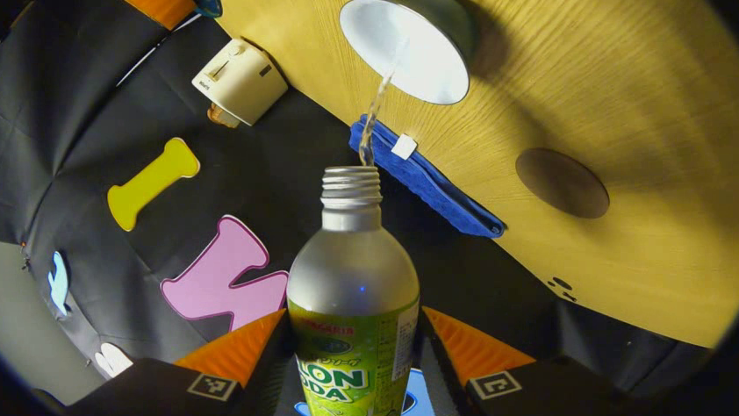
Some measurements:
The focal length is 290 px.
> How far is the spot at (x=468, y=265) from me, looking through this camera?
53.0 cm from the camera.
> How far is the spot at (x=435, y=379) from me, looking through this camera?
8.8 cm from the camera.
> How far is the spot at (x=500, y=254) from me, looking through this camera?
53.0 cm from the camera.
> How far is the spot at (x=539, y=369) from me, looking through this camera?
6.7 cm from the camera.
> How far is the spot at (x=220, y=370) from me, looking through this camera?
7.4 cm from the camera.
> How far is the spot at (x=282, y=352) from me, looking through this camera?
10.6 cm from the camera.
